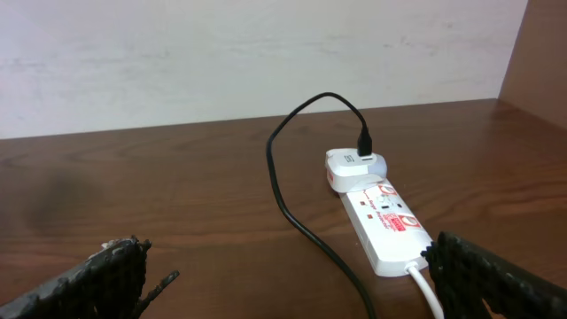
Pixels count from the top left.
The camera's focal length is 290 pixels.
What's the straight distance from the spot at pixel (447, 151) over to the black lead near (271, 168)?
about 11.6 in
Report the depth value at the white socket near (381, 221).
about 12.1 in
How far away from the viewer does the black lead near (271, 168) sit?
about 17.7 in
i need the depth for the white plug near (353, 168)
about 13.5 in
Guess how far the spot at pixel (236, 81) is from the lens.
about 22.8 in
